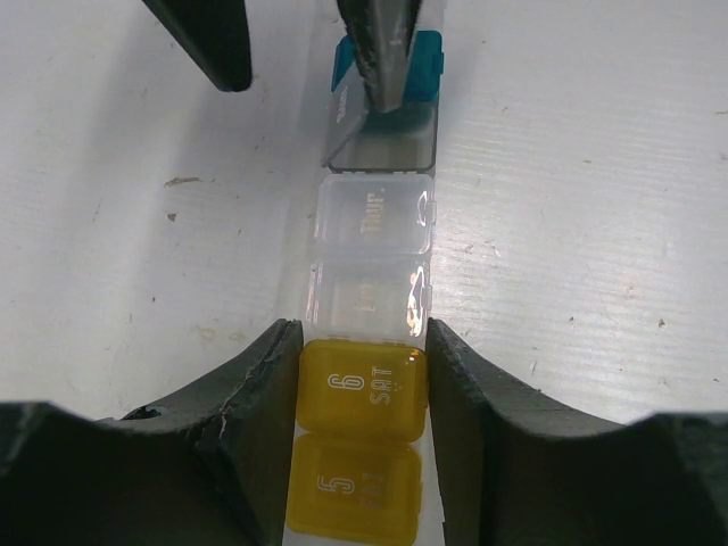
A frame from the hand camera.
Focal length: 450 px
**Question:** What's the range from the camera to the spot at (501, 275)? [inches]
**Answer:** About 6.4 in.

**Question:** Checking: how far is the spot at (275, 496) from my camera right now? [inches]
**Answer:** The spot at (275, 496) sits about 4.2 in away.

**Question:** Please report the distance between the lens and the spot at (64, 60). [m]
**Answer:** It's roughly 0.216 m from the lens.

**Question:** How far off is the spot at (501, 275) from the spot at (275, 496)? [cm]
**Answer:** approx 10.5 cm

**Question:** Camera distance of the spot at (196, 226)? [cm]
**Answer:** It's roughly 18.5 cm from the lens.

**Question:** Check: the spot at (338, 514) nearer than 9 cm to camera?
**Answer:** nope

